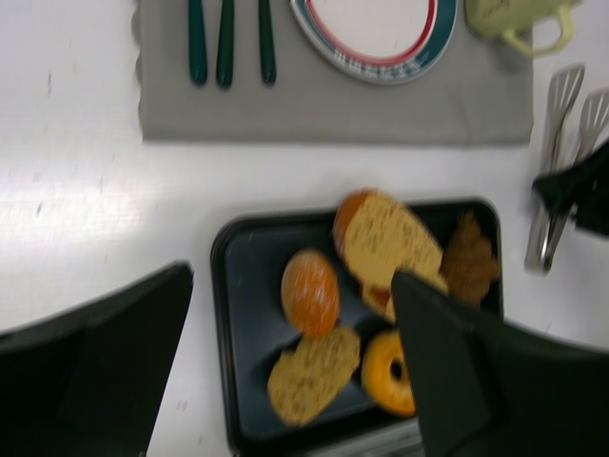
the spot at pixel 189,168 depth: 34.2 centimeters
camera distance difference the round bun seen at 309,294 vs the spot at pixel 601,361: 29.5 centimeters
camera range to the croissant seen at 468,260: 41.2 centimeters
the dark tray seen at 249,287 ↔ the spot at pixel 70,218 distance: 16.6 centimeters
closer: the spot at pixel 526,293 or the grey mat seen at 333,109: the grey mat seen at 333,109
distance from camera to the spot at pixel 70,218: 31.0 centimeters
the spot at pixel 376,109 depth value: 39.6 centimeters
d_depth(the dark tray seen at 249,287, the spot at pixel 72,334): 29.0 centimeters
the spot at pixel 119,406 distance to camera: 9.4 centimeters
